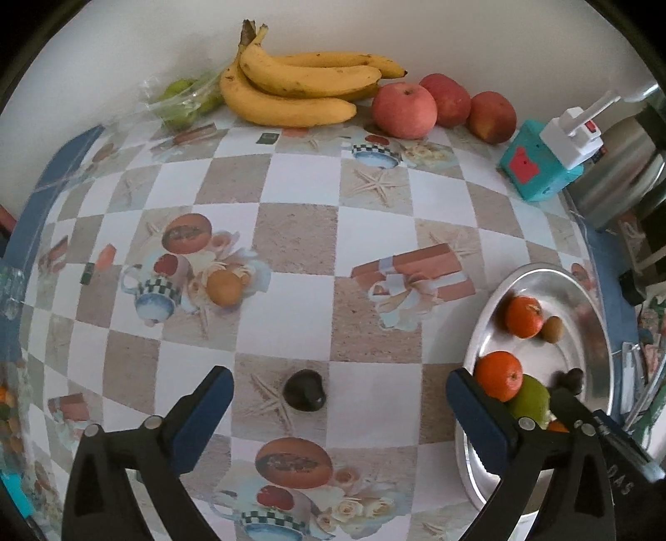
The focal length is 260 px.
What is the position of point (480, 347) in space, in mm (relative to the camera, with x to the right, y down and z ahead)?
(108, 41, 169)

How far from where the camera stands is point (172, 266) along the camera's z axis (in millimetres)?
178

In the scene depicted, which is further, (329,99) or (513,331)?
(329,99)

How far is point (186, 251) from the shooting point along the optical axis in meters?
0.183

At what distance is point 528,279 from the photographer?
6.66 inches

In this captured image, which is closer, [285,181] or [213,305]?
[213,305]

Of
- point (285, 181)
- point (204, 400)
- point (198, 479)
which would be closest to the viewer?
point (204, 400)

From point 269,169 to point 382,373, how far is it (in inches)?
7.72

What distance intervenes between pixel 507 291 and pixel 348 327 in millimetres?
124

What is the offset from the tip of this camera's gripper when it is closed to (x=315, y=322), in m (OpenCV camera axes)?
(-0.015, -0.015, 0.043)

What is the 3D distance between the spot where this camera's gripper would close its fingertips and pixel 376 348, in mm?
49

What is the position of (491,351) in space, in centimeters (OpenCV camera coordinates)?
(12.3, 4.6, 17.4)

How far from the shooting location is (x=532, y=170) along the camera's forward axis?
203 mm

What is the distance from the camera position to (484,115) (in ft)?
0.750

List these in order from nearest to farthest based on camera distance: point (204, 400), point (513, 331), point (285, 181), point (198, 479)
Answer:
point (204, 400), point (198, 479), point (513, 331), point (285, 181)

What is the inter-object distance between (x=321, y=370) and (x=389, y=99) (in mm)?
257

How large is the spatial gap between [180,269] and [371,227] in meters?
0.158

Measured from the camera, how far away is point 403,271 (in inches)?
7.42

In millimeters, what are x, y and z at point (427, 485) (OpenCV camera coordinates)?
(66, 142, 141)

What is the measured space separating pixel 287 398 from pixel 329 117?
257mm

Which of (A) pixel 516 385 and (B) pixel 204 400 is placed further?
(A) pixel 516 385

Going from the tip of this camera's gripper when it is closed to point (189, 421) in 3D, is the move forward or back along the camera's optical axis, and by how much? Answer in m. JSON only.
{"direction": "back", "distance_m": 0.065}

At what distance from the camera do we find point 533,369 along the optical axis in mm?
173

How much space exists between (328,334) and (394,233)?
9.6 centimetres

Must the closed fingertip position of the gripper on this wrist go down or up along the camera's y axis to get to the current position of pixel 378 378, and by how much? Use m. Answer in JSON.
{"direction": "down", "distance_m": 0.023}

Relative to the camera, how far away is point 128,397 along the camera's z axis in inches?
5.54

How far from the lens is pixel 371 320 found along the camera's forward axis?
0.579 feet
